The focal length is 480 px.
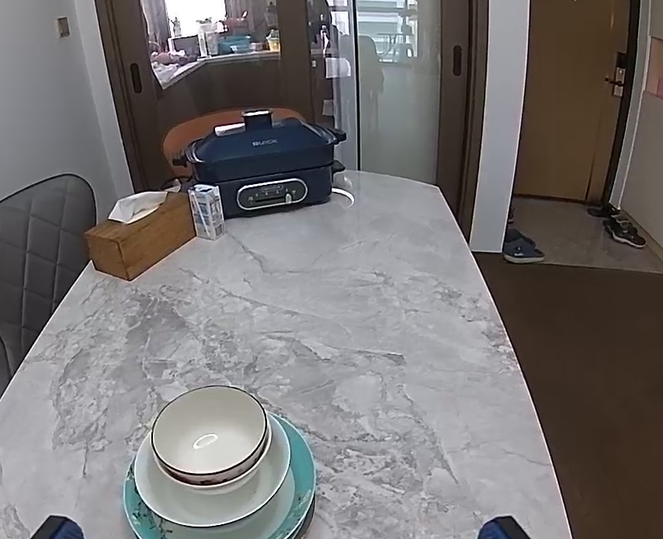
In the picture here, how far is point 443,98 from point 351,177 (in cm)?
112.8

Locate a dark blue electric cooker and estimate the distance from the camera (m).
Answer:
(265, 164), 0.993 m

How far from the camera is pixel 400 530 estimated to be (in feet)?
1.414

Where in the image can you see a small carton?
[207, 211]

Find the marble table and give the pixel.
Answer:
(316, 311)

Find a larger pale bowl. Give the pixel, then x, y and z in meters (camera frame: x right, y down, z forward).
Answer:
(199, 502), at (-0.113, 0.200, 0.366)

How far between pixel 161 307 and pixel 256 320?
17.7 centimetres

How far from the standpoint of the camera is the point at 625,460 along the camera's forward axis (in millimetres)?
1370

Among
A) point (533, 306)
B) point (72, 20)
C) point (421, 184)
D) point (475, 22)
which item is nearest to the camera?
point (421, 184)

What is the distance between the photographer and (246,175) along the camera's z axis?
39.07 inches

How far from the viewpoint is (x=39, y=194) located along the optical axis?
3.439 feet

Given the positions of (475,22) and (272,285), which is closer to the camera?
(272,285)

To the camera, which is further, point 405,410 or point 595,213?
point 595,213

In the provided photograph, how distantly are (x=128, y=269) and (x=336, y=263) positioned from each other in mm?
389

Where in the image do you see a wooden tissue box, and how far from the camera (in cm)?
(142, 230), 85.5 cm

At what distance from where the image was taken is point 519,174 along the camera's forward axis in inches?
125.54

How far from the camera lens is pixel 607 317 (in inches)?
82.10

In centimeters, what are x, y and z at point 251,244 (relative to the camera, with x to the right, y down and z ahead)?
(-15.9, -5.3, 95.3)

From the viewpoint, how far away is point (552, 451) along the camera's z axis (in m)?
1.419

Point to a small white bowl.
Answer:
(210, 436)

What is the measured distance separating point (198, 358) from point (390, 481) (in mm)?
333

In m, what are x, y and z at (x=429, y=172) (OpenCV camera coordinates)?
(0.499, -0.506, 2.378)

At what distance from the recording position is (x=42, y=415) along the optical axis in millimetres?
562
